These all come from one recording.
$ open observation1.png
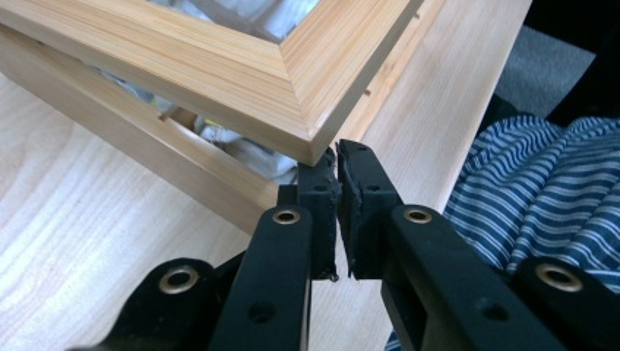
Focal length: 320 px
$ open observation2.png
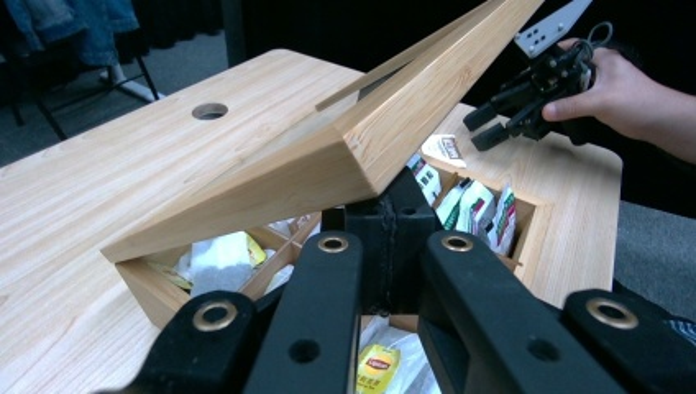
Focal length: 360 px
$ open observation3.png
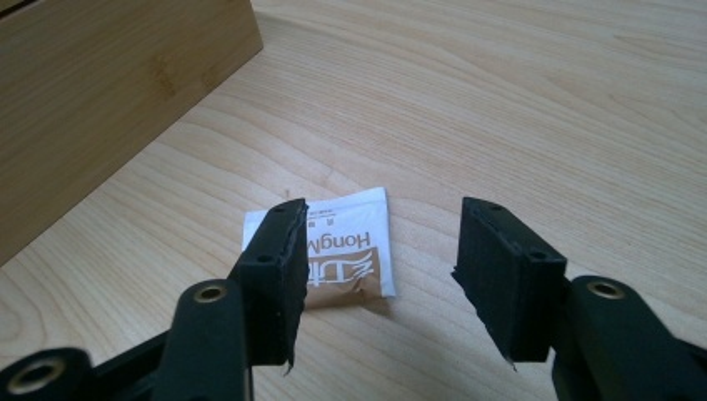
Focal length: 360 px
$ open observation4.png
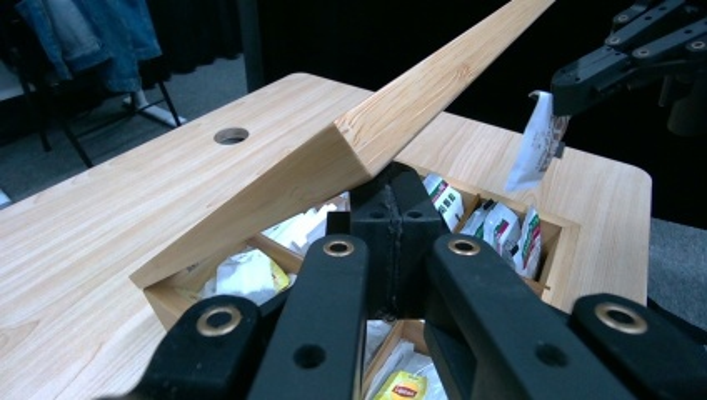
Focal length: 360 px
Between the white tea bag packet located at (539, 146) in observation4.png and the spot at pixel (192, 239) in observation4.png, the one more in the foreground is the spot at pixel (192, 239) in observation4.png.
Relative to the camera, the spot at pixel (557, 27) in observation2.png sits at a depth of 0.376 m.
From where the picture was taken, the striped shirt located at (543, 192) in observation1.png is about 0.258 m away.
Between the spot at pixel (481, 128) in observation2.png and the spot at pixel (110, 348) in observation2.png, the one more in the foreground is the spot at pixel (110, 348) in observation2.png.
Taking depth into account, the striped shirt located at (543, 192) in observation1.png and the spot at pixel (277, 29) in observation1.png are 0.244 m apart.
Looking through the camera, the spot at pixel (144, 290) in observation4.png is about 0.229 m away.
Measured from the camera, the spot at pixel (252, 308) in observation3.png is 0.070 m away.
